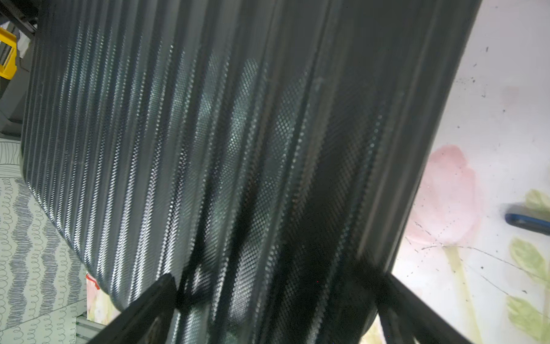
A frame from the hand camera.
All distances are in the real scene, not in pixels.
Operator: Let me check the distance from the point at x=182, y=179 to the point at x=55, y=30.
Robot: 8.4 in
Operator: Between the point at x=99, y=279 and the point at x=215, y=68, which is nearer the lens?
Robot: The point at x=215, y=68
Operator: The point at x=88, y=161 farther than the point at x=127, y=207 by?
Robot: 0.9 in
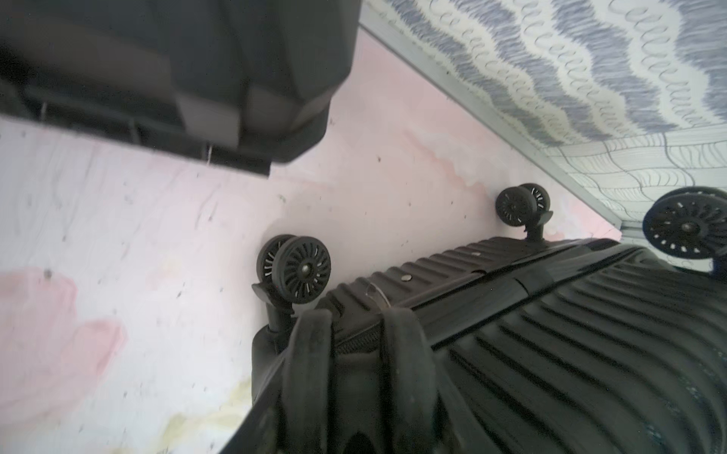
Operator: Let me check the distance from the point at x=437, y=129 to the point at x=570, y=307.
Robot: 8.4 in
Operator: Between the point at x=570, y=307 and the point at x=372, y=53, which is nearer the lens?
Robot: The point at x=570, y=307
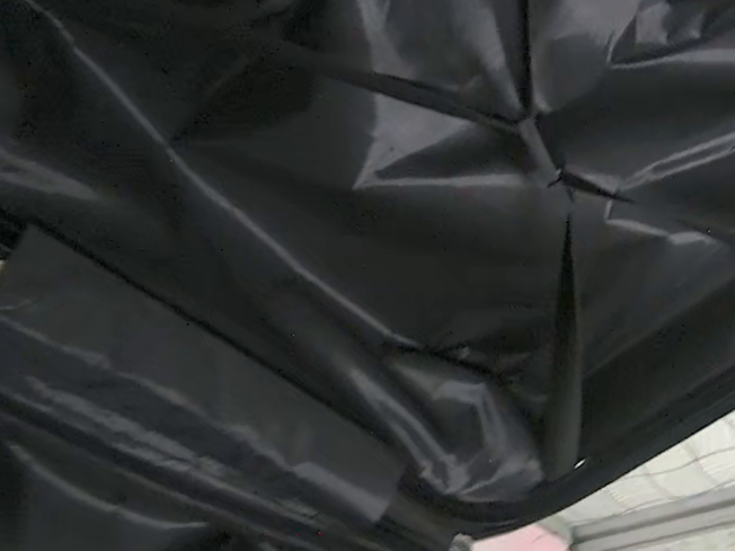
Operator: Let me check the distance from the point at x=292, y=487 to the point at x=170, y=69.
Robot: 7.9 in
